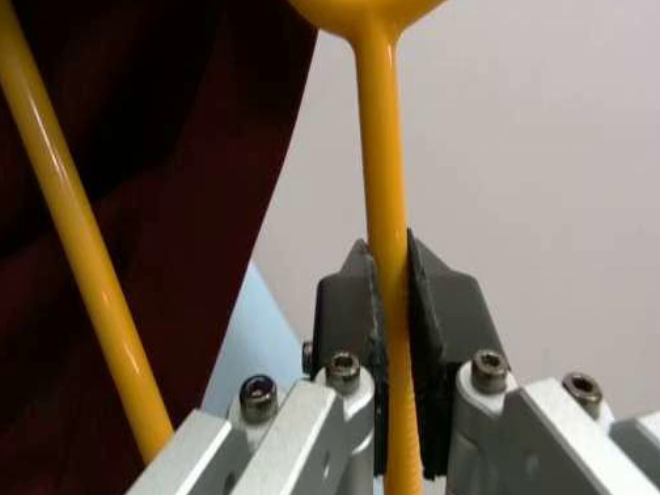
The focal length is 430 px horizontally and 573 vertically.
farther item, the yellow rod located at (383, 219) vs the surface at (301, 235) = surface at (301, 235)
